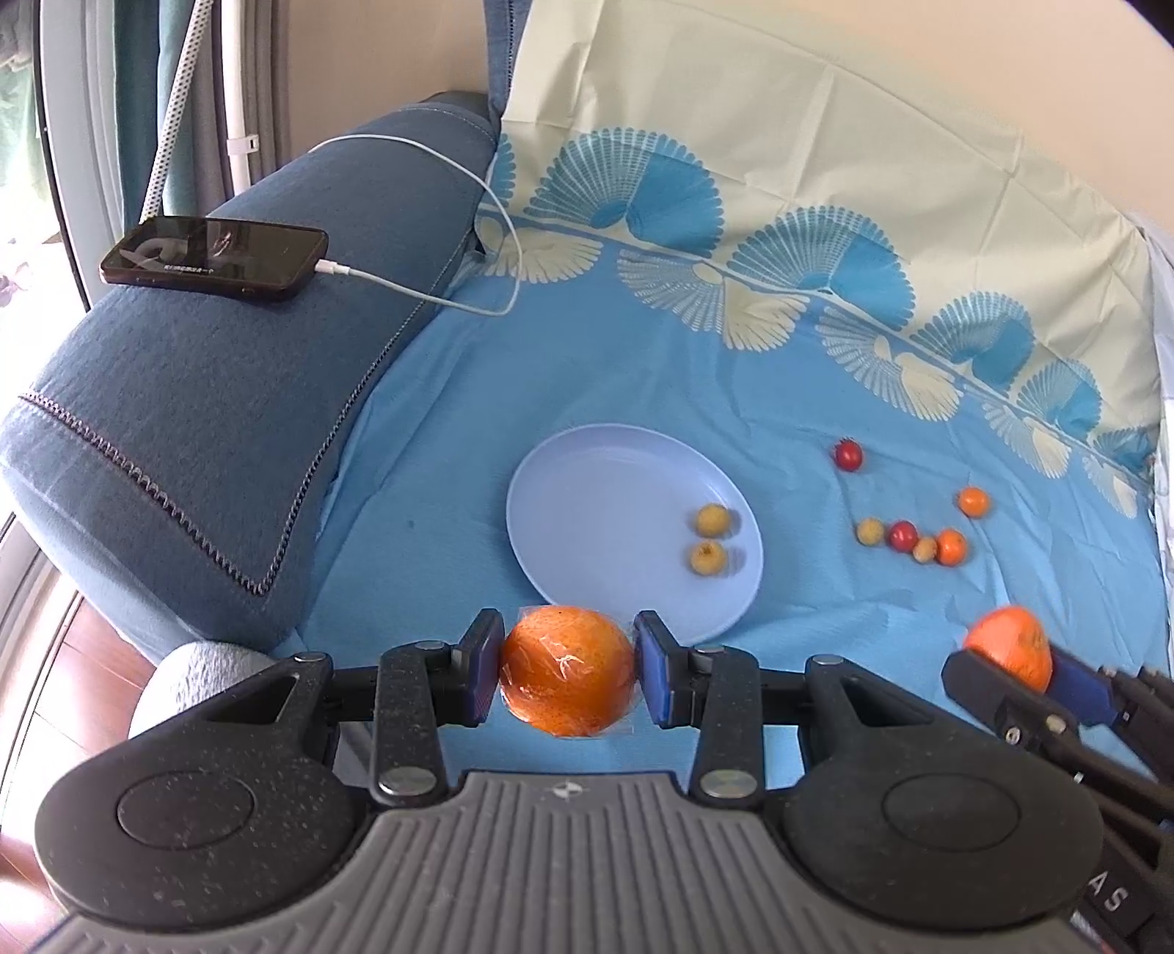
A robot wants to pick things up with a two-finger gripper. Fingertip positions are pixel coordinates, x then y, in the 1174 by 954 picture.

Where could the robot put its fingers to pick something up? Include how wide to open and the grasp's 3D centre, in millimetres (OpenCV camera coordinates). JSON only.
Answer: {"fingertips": [[937, 523], [961, 579]], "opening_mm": 68, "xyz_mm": [388, 62, 462]}

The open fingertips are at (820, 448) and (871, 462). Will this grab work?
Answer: Yes

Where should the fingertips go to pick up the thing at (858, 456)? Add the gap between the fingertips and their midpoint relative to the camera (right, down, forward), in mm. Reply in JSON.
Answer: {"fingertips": [[827, 441], [866, 473]], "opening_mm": 54, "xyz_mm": [285, -34, 516]}

